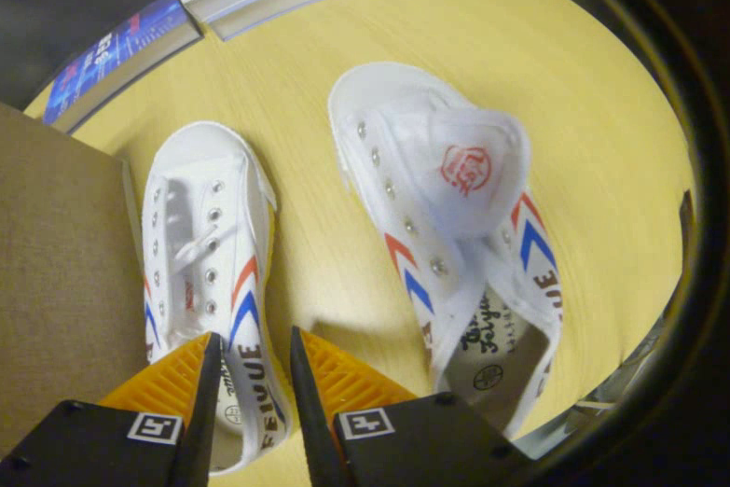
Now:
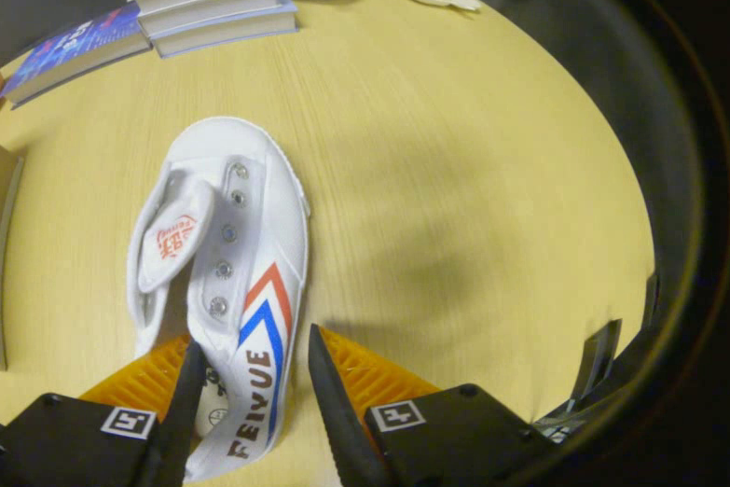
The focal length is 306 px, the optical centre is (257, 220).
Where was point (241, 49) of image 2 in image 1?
[309, 15]
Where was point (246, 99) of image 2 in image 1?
[354, 54]
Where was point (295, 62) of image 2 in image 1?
[371, 16]
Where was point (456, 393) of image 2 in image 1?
on the gripper
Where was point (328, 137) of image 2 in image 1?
[453, 75]
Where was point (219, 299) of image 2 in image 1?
moved
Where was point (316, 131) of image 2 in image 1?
[440, 71]
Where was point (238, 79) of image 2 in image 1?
[330, 40]
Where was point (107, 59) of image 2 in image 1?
[158, 57]
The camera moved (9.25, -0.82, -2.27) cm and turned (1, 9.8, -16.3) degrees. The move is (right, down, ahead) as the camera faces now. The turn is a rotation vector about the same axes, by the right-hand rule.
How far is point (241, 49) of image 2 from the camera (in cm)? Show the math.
Same point in image 1: (309, 15)
Lens distortion: too large to triangulate
Estimated depth ≈ 28.0 cm
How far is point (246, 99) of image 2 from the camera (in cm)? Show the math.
Same point in image 1: (354, 54)
Lens distortion: too large to triangulate
Estimated depth ≈ 24.8 cm
